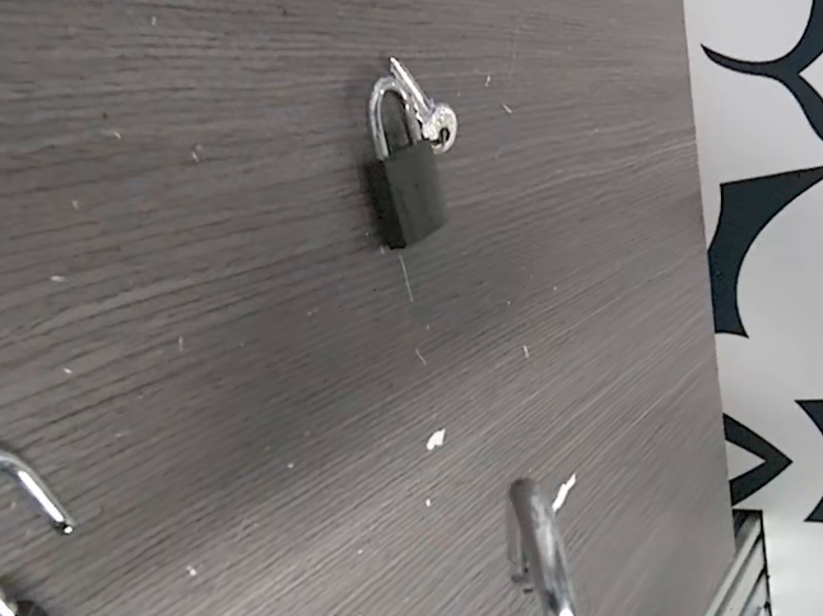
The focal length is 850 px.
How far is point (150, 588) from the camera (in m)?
0.214
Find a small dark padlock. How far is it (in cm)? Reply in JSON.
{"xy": [408, 195], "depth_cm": 29.1}
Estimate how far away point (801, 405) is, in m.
0.679
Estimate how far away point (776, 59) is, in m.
0.620
